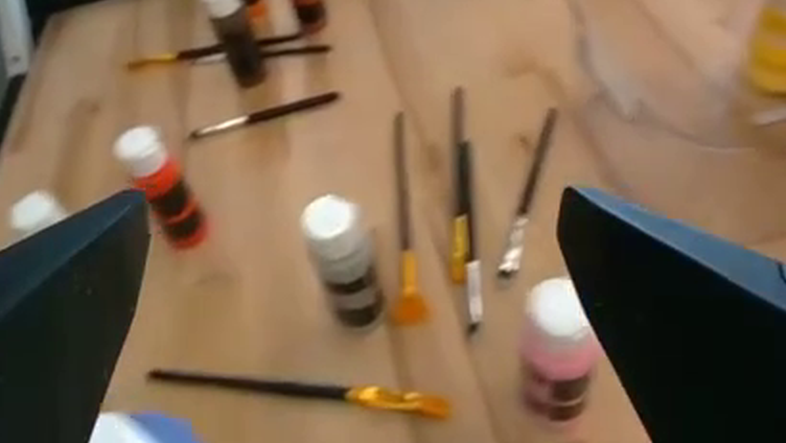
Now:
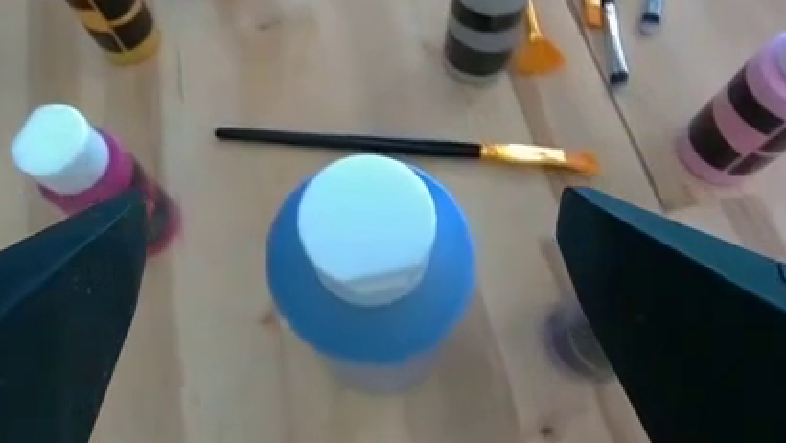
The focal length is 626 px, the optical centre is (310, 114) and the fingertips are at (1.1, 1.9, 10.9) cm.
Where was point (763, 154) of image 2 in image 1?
[563, 404]
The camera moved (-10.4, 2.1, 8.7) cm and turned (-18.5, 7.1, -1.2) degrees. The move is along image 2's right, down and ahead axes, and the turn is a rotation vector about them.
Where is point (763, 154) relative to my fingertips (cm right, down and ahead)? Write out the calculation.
In image 1: (563, 404)
Lens distortion: small
Without the rotation = (563, 404) rotated by (18.5, -7.1, 1.2) degrees = (455, 181)
Parallax in x = 455 − 763 = -308 px
Pixels from centre = 455 − 310 = 145 px
Depth = (focal length × move right − pixels from centre × move ahead) ÷ parallax = (626 × (-10.4) − 145 × 8.7) ÷ (-308) = (-6510.4 − 1261.5) ÷ (-308) = -7771.9 ÷ (-308) = 25.2 cm
Right of the camera ≈ 18.5 cm
Down from the camera ≈ 1.6 cm
From the fingertips = (right, down, depth) − fingertips = (18.5, 1.6, 25.2) − (1.1, 1.9, 10.9) = (17.4, -0.3, 14.3) cm
Would closing now pinch that exact spot? no
